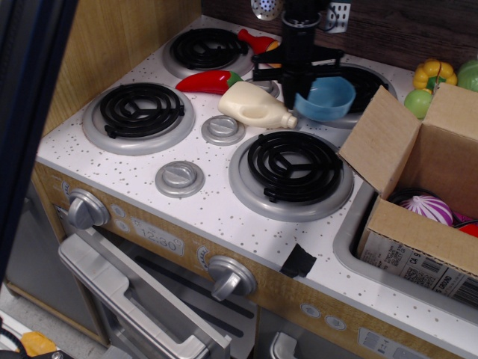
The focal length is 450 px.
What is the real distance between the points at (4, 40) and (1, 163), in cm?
4.7
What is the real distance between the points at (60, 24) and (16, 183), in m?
0.068
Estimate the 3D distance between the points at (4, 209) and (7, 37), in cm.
6.9
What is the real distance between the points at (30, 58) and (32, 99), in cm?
1.7
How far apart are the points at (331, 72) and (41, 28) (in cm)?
39.8
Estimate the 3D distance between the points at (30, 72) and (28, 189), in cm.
5.1
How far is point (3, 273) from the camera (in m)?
0.201
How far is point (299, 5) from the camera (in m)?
0.452
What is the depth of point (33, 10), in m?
0.169
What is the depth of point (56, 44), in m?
0.183
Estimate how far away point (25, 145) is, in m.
0.187
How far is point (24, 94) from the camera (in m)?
0.177
